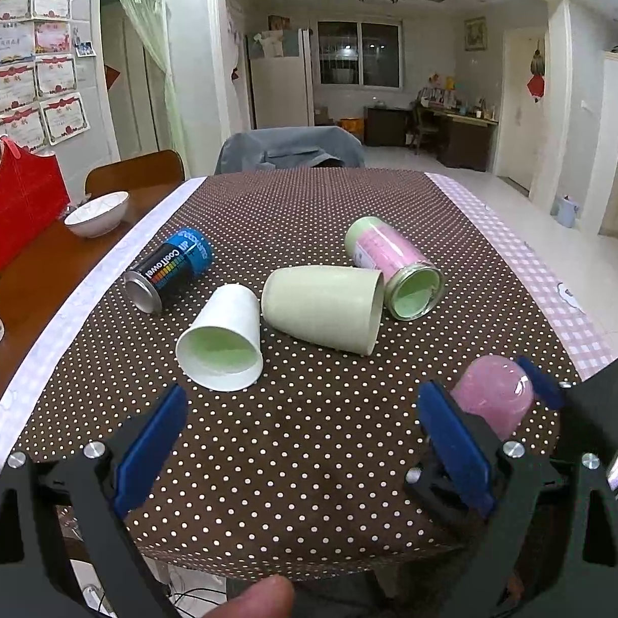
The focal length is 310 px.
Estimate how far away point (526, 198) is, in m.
2.71
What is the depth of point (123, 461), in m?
0.07
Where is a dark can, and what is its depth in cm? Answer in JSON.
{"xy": [183, 257], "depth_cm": 36.0}
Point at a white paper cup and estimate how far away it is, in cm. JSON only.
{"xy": [219, 350], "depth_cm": 26.7}
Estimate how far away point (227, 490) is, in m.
0.19
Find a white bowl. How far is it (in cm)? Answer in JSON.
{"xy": [99, 216], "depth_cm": 53.0}
